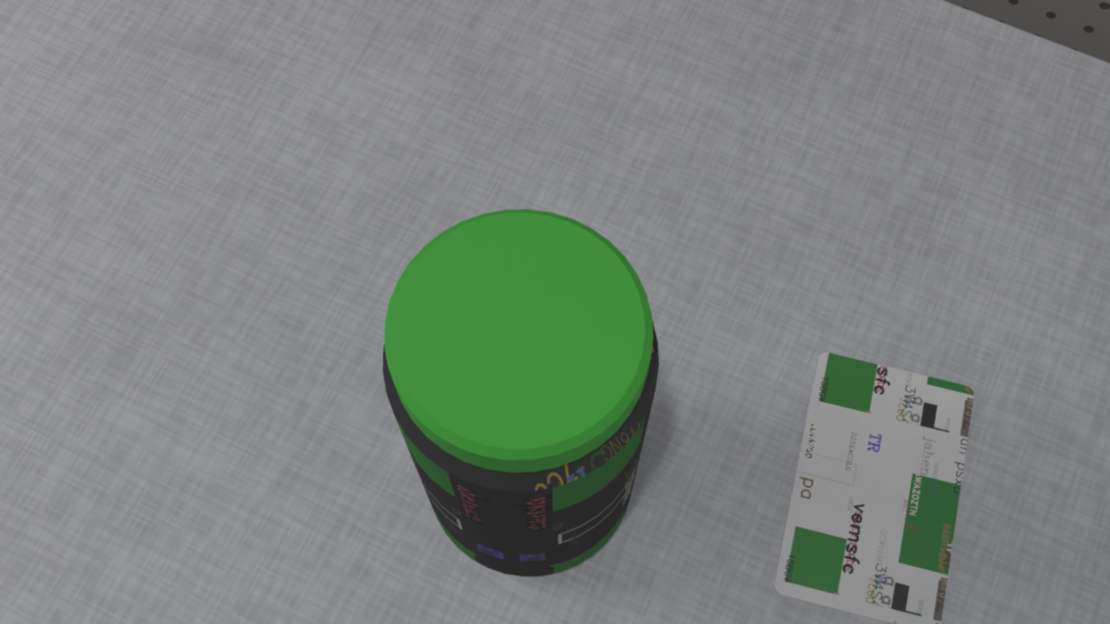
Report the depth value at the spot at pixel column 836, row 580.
About 40.6 cm.
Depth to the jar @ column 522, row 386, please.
I'd say 28.3 cm.
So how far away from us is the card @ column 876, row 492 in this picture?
I'd estimate 41.7 cm.
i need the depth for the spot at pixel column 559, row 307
29.0 cm from the camera.
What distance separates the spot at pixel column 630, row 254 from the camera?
It's 45.0 cm away.
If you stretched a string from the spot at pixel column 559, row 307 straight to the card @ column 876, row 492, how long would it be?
It comes to 17.6 cm.
